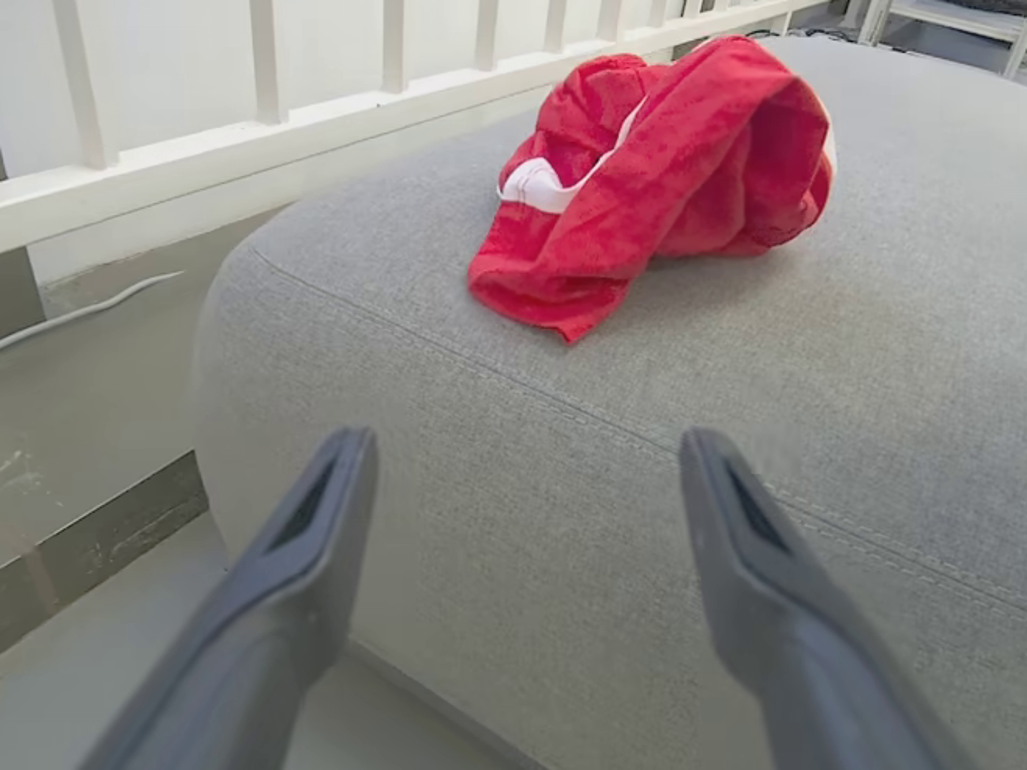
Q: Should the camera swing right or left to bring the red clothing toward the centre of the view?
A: right
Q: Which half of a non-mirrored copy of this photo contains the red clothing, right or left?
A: right
